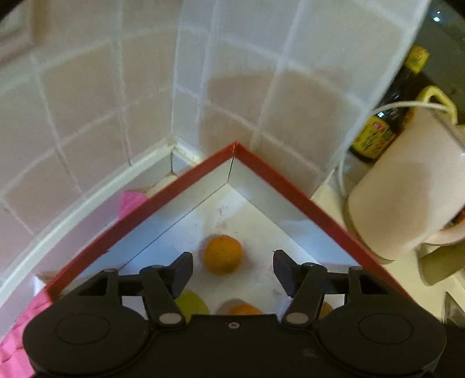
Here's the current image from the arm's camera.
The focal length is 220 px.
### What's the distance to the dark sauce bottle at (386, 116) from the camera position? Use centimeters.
29.0

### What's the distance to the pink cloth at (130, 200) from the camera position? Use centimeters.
24.4

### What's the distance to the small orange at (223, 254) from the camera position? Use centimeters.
18.5

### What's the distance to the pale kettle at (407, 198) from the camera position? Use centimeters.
21.8

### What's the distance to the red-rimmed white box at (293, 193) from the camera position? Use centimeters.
19.2

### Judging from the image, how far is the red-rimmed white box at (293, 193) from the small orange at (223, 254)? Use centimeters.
8.4

